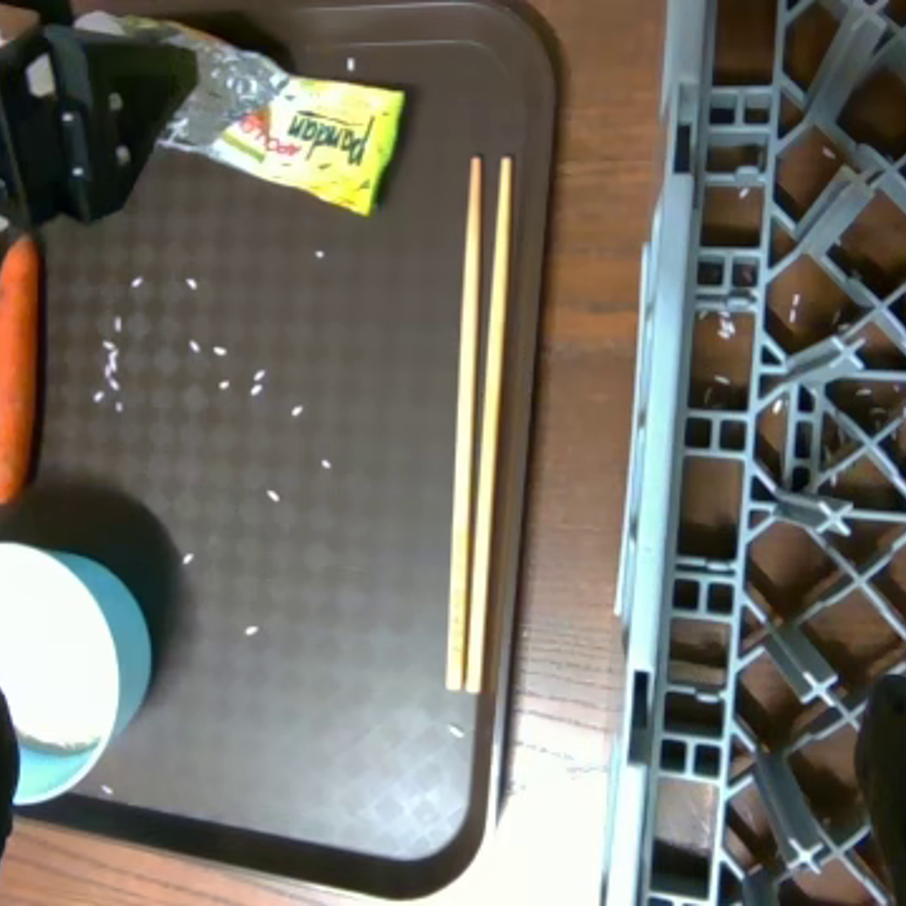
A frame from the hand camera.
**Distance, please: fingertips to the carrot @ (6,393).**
15.2 inches

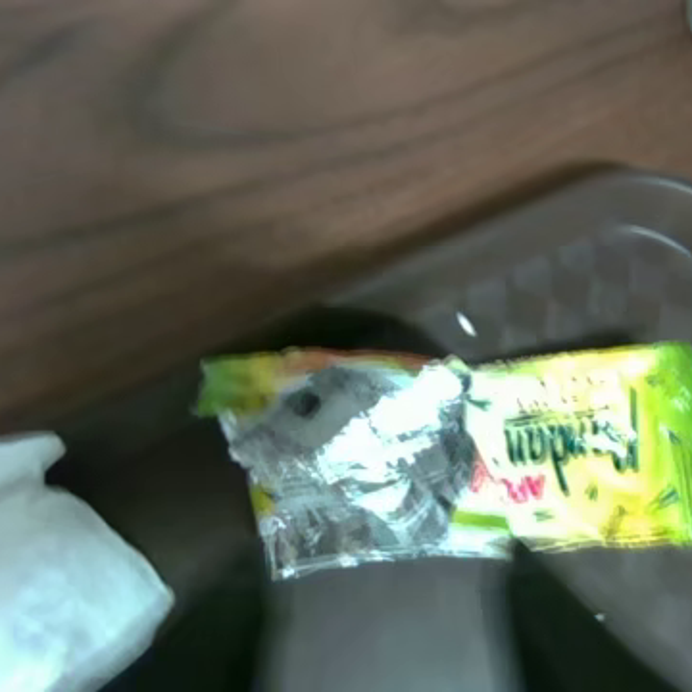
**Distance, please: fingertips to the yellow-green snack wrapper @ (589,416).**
3.9 inches

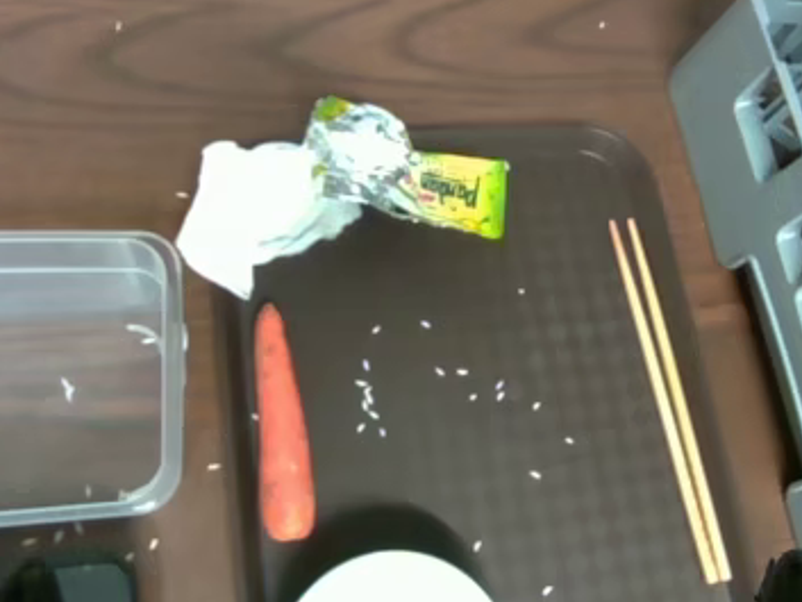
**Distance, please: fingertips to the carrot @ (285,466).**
12.3 inches

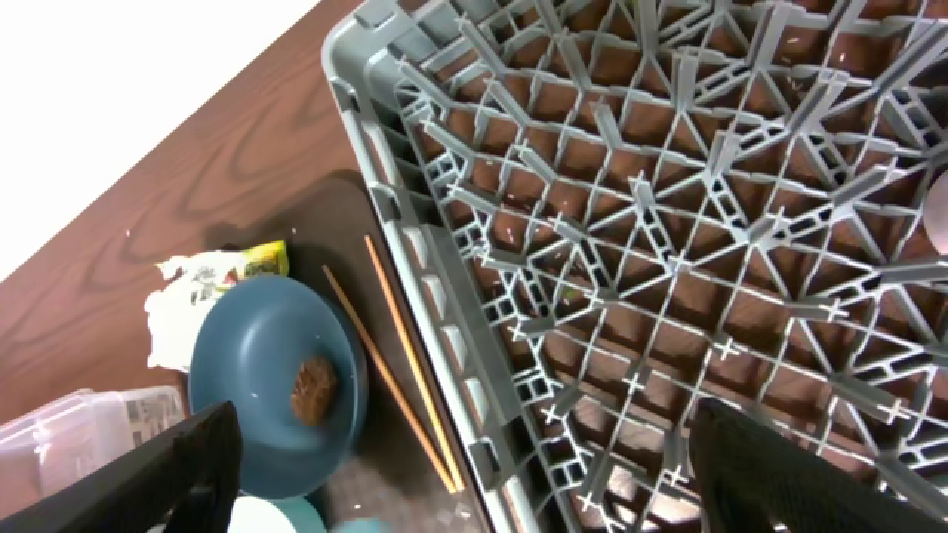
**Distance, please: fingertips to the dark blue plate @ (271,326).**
17.4 inches

